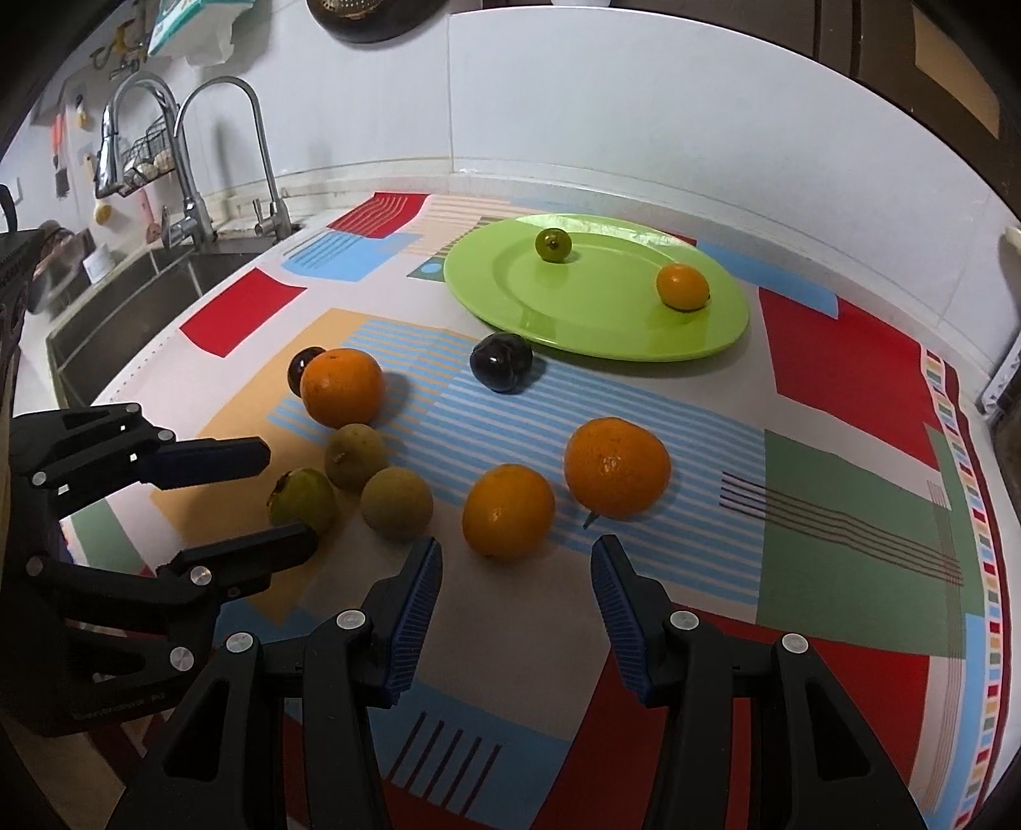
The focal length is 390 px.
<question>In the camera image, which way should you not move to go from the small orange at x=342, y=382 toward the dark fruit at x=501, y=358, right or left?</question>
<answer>left</answer>
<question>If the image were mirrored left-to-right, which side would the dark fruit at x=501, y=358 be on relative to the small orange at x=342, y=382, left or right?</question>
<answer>left</answer>
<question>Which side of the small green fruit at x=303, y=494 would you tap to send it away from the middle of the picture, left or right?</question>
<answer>right</answer>
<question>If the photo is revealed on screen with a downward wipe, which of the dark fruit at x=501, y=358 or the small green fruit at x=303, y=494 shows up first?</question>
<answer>the dark fruit</answer>
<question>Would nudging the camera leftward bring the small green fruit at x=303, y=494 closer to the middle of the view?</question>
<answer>yes</answer>
